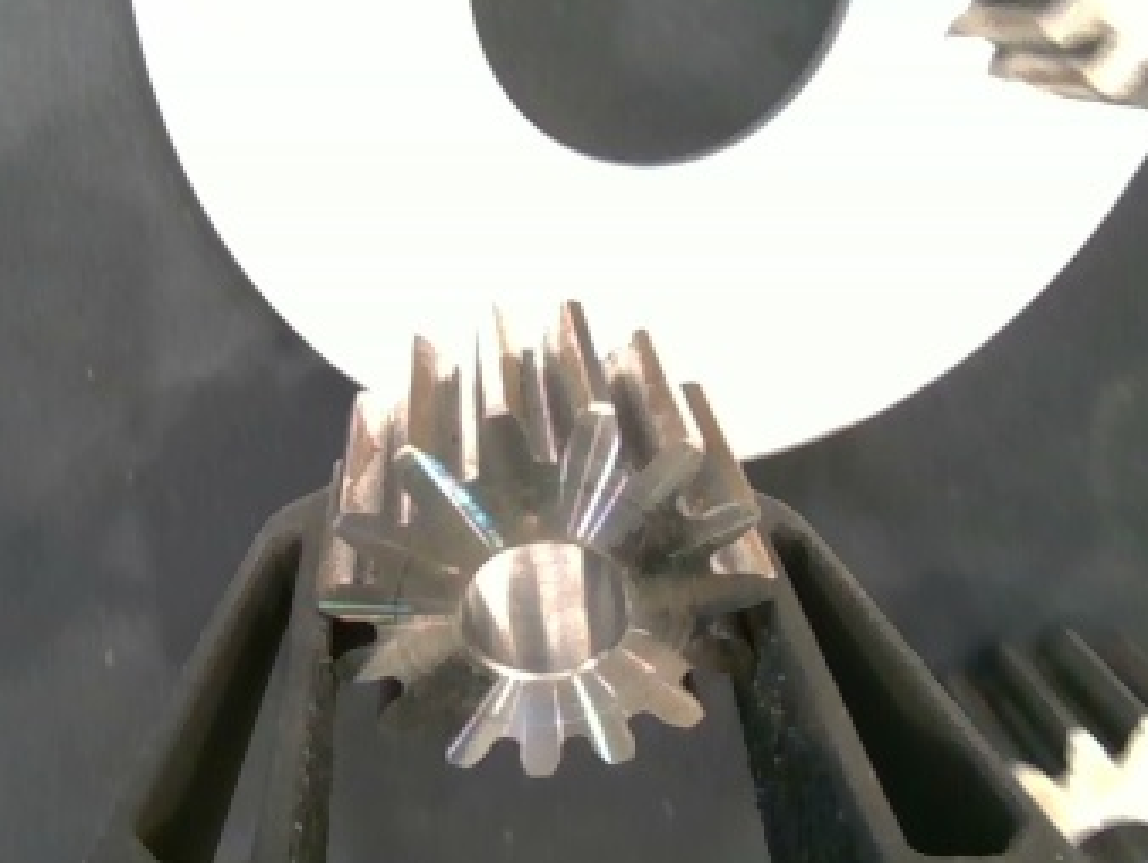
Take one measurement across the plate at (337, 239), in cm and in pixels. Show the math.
Real span ≈ 12.5 cm
Opposite edges: (205, 210), (1108, 210)
Apparent span = 1108 - 205 = 903 px
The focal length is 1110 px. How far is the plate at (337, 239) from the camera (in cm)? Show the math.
Depth = focal length × real span / apparent span = 1110 × 12.5 / 903 = 15.4 cm
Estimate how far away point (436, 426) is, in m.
0.10
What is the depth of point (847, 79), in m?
0.14
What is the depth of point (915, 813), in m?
0.09
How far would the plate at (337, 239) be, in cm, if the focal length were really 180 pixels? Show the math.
Depth = focal length × real span / apparent span = 180 × 12.5 / 903 = 2.5 cm
